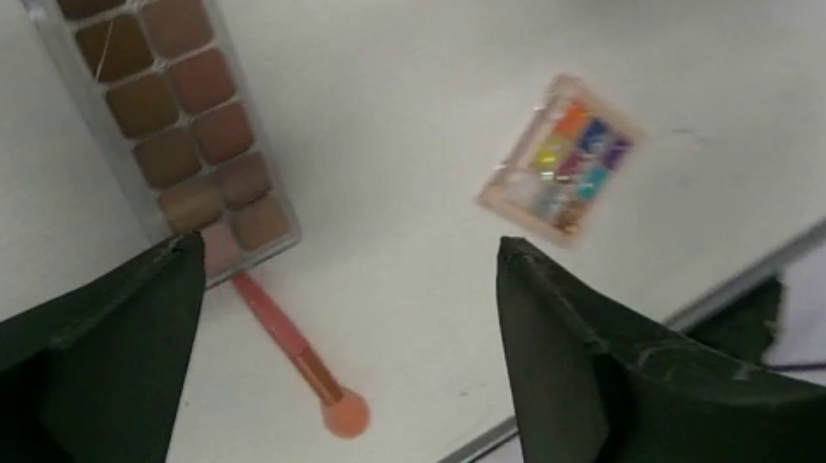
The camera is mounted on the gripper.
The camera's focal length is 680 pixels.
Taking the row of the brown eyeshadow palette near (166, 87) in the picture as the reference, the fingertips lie below it.
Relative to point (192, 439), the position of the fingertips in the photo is higher.
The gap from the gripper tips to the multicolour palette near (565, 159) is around 204 mm.
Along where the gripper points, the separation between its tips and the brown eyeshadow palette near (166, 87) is 81 mm.
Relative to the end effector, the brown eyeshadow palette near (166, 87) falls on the left.
